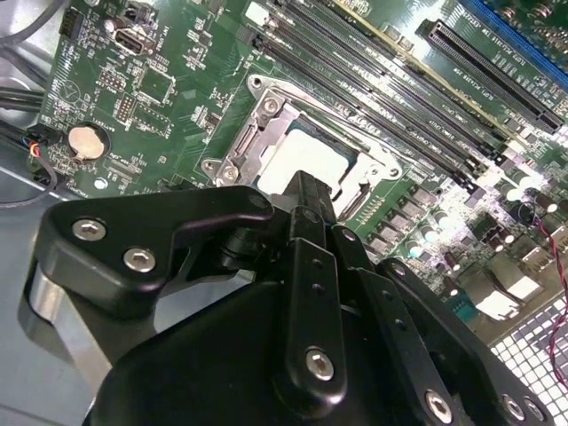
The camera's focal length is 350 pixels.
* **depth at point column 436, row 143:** 198 mm
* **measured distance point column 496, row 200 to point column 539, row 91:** 66 mm
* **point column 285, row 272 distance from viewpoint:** 94 mm
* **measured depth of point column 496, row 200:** 218 mm
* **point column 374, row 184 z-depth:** 210 mm
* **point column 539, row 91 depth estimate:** 186 mm
